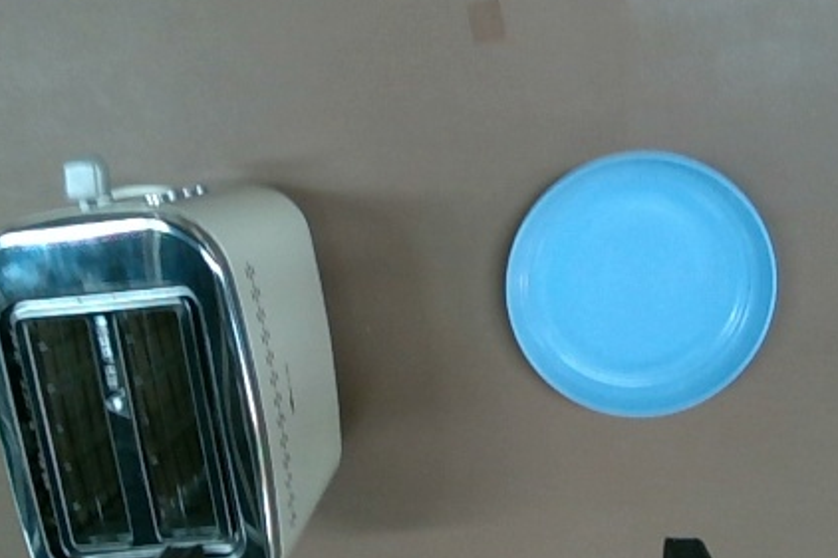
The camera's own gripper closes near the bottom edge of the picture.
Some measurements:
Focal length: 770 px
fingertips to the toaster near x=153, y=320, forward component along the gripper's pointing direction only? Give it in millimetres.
278 millimetres
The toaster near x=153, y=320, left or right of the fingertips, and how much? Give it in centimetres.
Left 18.3 centimetres
